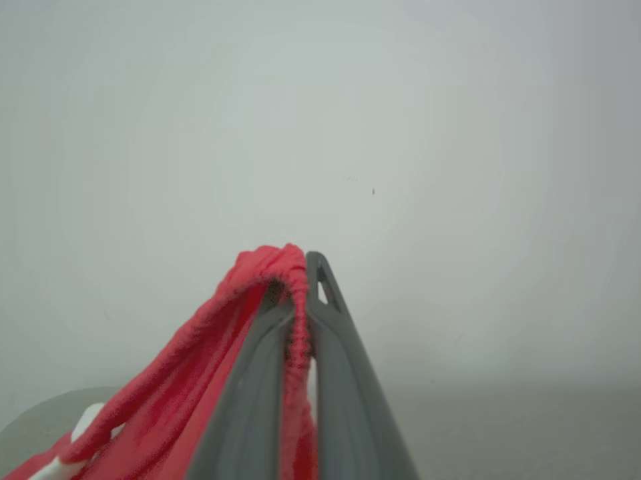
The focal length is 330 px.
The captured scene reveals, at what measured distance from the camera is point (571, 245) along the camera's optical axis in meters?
0.549

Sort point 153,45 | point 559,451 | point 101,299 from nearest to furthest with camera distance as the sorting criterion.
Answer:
point 559,451, point 153,45, point 101,299

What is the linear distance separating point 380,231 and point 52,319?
56.6cm

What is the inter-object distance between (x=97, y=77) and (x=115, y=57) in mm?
37

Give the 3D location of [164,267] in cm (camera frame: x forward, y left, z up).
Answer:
(50.2, 24.6, -4.3)

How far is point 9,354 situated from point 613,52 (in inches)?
42.77

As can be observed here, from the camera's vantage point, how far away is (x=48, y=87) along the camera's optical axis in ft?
1.426

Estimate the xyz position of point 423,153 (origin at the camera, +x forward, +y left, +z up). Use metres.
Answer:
(0.498, -0.154, 0.127)

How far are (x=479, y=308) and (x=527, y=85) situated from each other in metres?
0.348

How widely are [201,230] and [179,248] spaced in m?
0.047

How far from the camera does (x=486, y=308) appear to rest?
22.08 inches

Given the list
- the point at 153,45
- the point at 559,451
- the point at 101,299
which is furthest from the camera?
the point at 101,299

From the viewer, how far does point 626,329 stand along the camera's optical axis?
59.3 cm

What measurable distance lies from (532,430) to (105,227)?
64.5cm

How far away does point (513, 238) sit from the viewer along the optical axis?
537 millimetres

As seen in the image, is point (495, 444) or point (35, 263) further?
point (35, 263)

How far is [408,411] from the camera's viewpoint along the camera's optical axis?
1.314ft

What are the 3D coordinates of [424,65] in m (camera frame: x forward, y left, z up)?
(0.473, -0.148, 0.245)

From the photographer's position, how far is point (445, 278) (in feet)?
1.780

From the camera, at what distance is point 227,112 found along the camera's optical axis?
463mm

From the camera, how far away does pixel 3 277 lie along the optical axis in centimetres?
48.6

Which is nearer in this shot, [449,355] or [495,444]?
[495,444]
